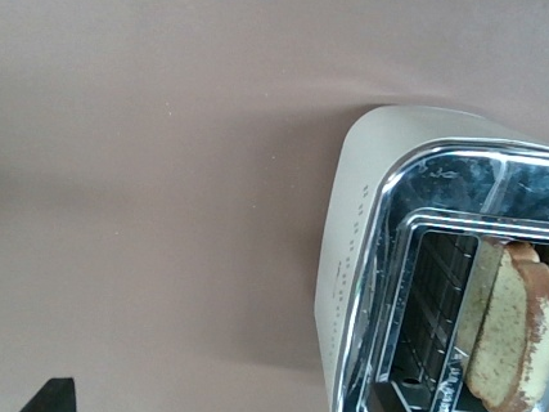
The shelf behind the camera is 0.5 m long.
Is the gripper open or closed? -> It's open.
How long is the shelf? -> The shelf is 0.5 m long.
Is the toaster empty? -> No, there is bread in it.
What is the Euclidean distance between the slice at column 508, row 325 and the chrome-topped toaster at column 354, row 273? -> Somewhere around 10 centimeters.
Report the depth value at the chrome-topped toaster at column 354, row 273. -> Looks like 33 centimeters.
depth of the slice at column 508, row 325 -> I'd say 30 centimeters.
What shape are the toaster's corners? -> The toaster's corners are rounded.
